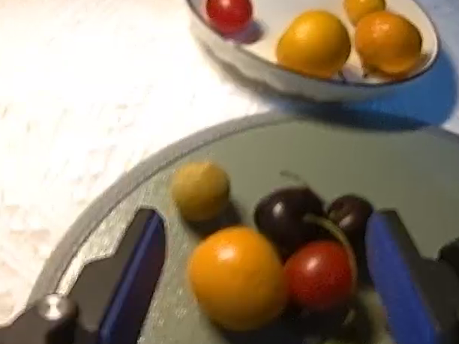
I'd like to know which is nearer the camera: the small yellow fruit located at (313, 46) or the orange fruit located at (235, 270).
The orange fruit.

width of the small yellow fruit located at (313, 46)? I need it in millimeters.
36 mm.

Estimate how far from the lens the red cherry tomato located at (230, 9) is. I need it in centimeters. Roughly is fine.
28 cm.

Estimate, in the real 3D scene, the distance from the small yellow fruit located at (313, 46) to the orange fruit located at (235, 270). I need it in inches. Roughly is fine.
5 in.

